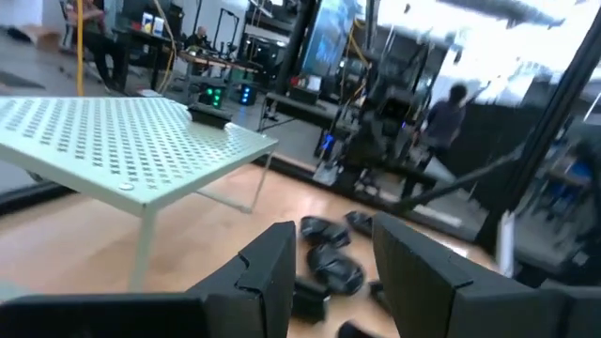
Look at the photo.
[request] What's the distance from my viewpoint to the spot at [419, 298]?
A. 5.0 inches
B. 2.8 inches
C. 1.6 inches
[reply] B
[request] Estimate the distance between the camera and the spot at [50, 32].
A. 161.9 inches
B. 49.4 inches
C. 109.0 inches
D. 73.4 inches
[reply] A
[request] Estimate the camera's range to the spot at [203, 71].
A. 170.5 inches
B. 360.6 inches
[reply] A
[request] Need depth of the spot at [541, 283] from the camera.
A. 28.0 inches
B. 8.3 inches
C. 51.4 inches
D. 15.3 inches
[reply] A
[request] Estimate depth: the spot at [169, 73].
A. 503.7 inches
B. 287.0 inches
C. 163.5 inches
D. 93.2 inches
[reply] C
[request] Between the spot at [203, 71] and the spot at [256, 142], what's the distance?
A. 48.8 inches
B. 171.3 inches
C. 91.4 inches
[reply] B
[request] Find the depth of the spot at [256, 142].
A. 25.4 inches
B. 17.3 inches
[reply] B
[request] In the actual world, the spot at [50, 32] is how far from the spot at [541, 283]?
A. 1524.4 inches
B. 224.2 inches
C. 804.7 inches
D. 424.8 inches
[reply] B
